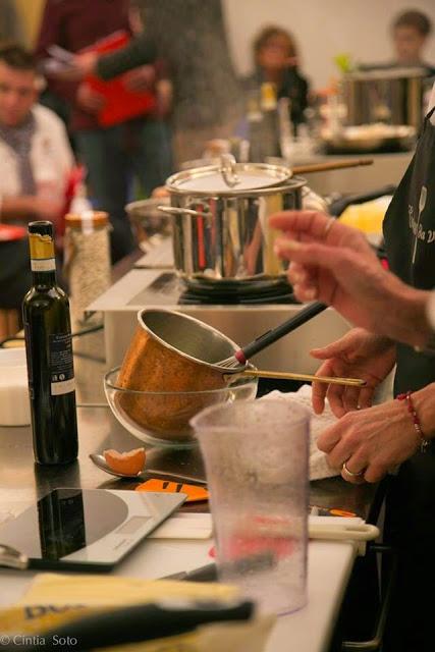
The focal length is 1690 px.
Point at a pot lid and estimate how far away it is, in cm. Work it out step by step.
Position in the image: (228, 177)
Endpoints: (166, 182), (290, 173)
Span in pixels = √((290 - 166)² + (182 - 173)²) = 124 px
Real span ≈ 20.7 cm
Depth = focal length × real span / span in pixels = 1690 × 20.7 / 124 = 282.1 cm
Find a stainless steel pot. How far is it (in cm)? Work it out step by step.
Position in the image: (229, 221)
Endpoints: (183, 278), (274, 165)
Span in pixels = √((274 - 183)² + (278 - 165)²) = 145 px
Real span ≈ 23.6 cm
Depth = focal length × real span / span in pixels = 1690 × 23.6 / 145 = 275.1 cm
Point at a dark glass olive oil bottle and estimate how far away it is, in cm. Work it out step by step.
Position in the image: (49, 354)
Endpoints: (41, 221), (57, 464)
Span in pixels = √((57 - 41)² + (464 - 221)²) = 244 px
Real span ≈ 33.4 cm
Depth = focal length × real span / span in pixels = 1690 × 33.4 / 244 = 231.3 cm
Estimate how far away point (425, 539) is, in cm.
246.7
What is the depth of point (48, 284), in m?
2.320
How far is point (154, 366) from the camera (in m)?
2.370
